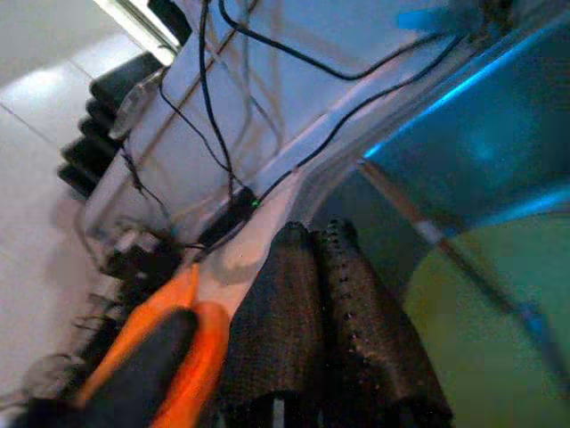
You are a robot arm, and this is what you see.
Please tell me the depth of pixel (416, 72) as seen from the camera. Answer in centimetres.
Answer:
about 42.0cm
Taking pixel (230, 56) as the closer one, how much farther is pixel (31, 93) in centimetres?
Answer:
about 50.2cm
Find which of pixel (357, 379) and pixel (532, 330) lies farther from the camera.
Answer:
pixel (532, 330)
